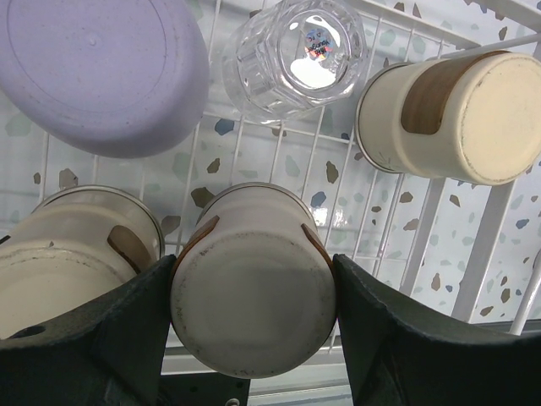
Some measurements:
Can you tell how far the surface at (449,369) is from the camera?
Answer: roughly 5.4 centimeters
Judging by depth only, is the surface at (266,358) nearer to the viewer than the surface at (332,156)? Return a boolean.
Answer: true
Which lies at a shorter distance from the camera: the surface at (467,16) or the surface at (176,105)?
Answer: the surface at (176,105)
How far from the camera would you say the surface at (323,71) is?
Answer: roughly 14.2 centimeters
What is the depth value of the surface at (313,247)?
Answer: roughly 12.6 centimeters
How far from the surface at (266,358) is the surface at (449,369)?
Answer: roughly 8.3 centimeters
Estimate the distance that separates the surface at (332,156) and the surface at (313,247).
Answer: roughly 16.7 centimeters
